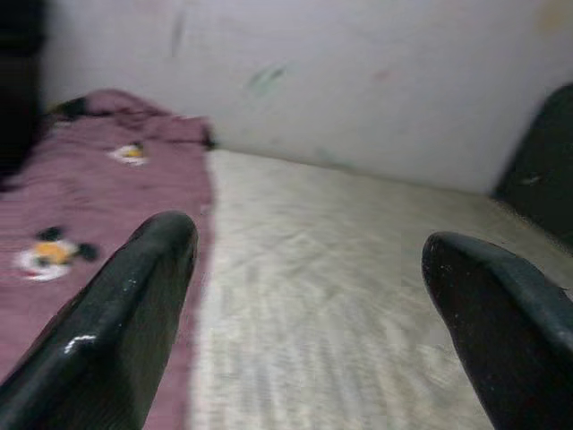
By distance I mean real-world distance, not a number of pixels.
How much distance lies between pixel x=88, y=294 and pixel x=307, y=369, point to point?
54.9 centimeters
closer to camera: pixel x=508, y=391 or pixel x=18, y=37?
Pixel x=508, y=391
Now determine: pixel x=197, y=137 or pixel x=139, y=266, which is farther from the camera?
Pixel x=197, y=137
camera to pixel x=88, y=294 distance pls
6.4 centimeters
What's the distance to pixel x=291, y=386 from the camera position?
52.6 centimeters
